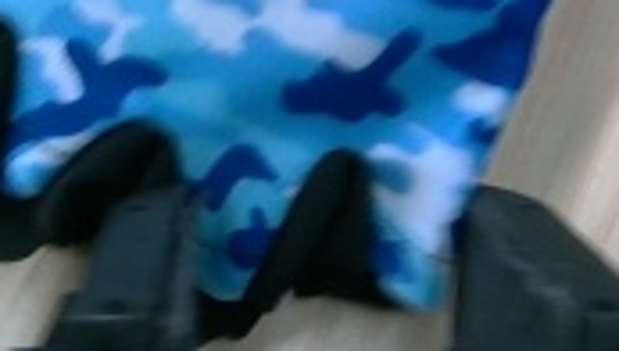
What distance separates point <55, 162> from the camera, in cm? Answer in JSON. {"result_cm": 9.3}
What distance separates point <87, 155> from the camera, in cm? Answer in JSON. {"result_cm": 9.2}
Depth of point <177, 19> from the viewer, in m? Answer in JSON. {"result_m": 0.103}
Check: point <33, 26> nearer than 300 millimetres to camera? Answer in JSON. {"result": true}
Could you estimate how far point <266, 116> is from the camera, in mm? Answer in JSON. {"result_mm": 105}
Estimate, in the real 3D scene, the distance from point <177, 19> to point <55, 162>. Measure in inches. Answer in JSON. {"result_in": 1.0}
